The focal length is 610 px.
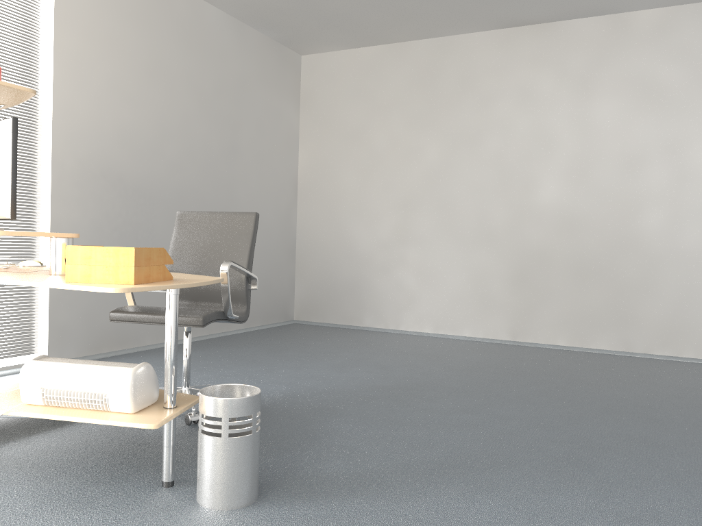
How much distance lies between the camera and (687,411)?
3428mm

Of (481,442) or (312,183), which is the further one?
(312,183)

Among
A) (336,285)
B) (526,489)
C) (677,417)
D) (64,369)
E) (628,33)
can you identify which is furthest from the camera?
(336,285)

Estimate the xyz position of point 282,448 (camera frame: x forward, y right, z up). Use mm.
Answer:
(2602, -292, -794)

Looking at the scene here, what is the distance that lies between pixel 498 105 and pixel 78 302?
13.3 ft

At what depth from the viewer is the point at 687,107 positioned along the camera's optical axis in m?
5.09

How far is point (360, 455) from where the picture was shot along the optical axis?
2.54 m

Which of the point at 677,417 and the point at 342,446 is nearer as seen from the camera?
the point at 342,446

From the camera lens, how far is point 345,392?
363 centimetres

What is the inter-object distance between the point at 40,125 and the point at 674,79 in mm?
4964

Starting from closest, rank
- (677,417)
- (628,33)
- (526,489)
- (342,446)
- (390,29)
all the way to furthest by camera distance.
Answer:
(526,489)
(342,446)
(677,417)
(628,33)
(390,29)

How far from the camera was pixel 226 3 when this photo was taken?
538cm

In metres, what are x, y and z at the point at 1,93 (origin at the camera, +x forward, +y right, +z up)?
(2.50, -1.44, 0.70)

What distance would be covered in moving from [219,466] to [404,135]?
15.7 feet

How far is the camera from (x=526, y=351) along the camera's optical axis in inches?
210

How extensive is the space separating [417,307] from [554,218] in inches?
62.8

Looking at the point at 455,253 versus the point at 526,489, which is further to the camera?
the point at 455,253

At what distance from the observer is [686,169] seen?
16.7 ft

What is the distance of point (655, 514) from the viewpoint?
2049 millimetres

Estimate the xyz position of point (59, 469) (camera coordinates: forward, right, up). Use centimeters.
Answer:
(229, -109, -78)

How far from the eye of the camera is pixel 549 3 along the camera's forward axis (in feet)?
16.9

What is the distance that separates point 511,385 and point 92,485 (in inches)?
106

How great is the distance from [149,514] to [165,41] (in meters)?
4.06
